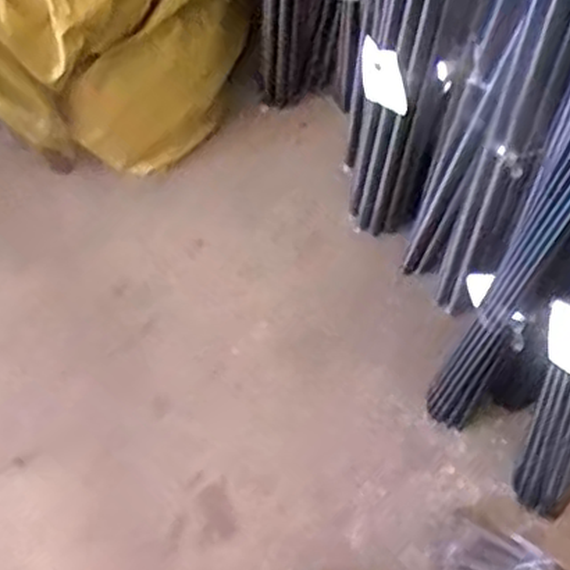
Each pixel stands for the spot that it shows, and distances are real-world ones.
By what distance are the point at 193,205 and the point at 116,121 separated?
0.613 ft

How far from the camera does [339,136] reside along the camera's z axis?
4.397 feet

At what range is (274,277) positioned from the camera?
132.2cm

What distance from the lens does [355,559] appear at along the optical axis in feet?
3.89

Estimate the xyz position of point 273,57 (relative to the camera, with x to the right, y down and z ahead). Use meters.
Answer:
(-0.018, -0.369, 1.262)

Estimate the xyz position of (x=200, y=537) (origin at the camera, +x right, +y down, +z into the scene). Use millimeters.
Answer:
(-126, 383, 1197)

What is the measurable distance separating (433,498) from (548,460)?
19.5 cm

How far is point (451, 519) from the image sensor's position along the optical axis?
1.19 metres

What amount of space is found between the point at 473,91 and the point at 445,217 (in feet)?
0.77

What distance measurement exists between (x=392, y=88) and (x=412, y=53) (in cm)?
6.9

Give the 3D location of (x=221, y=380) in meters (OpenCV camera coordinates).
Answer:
(-0.100, 0.153, 1.263)

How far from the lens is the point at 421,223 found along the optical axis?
1222 millimetres

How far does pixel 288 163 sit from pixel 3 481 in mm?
694

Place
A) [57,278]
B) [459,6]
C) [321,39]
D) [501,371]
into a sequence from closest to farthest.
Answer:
[459,6] < [501,371] < [321,39] < [57,278]

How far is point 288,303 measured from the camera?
131.3cm

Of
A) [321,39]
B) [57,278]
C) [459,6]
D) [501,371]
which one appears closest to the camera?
[459,6]

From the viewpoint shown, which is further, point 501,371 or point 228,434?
point 228,434

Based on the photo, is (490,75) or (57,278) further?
(57,278)

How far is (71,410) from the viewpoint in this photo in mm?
1290

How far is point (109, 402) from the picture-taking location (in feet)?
4.16

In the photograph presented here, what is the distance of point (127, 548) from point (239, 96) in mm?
752

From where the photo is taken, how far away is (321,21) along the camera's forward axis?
1.20 metres

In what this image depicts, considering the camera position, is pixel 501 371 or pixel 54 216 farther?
pixel 54 216
